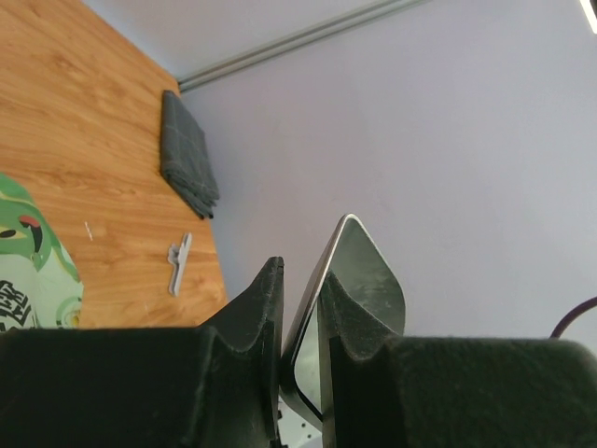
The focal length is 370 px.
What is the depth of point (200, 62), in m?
0.90
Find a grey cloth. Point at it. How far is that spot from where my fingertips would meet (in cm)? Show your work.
Where the fingertips would meet: at (302, 272), depth ≈ 14.9 cm
Grey cloth: at (185, 168), depth ≈ 75.9 cm
Forward = object depth − fingertip depth = 75.9 − 14.9 = 61.0 cm
Right of the fingertips ≈ -24.8 cm
Down from the fingertips ≈ -14.1 cm
Straight-line distance = √(forward² + right² + down²) = √(61.0² + (-24.8)² + (-14.1)²) = 67.3 cm
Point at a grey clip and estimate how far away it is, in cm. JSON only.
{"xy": [177, 254], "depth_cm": 68.3}
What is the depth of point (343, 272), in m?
0.17
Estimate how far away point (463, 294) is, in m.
0.79
